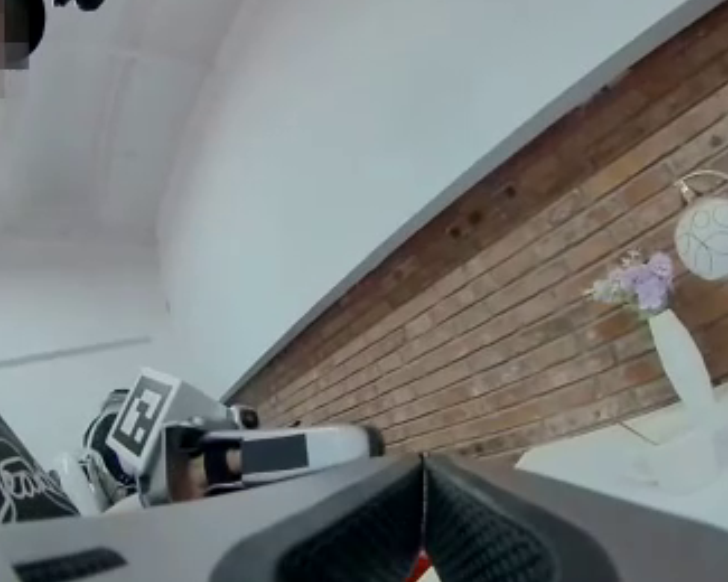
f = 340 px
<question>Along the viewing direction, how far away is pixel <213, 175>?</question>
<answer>~1814 millimetres</answer>
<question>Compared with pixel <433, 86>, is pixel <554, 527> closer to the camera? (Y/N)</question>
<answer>Y</answer>
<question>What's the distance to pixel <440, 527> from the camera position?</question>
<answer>~90 millimetres</answer>
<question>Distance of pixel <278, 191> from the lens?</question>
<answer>~1300 millimetres</answer>
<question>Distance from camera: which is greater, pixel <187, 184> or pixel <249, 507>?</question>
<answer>Pixel <187, 184></answer>
